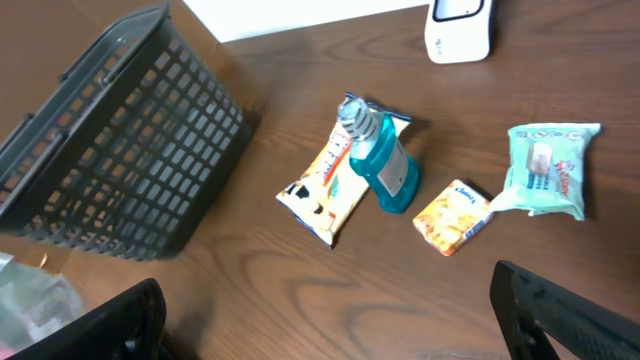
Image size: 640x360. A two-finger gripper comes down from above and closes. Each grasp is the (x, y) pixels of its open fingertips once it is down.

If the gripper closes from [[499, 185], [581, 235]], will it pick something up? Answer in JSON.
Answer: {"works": true}

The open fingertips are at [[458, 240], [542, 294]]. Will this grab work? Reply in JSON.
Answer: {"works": false, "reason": "finger_hits_object"}

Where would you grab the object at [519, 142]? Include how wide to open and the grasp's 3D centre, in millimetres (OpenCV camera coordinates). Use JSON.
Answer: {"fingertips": [[499, 183], [583, 232]], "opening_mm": 90, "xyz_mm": [231, 28, 337]}

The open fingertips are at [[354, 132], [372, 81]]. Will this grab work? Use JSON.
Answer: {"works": false, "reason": "finger_hits_object"}

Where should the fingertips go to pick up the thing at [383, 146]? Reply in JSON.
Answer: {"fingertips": [[336, 152], [388, 104]]}

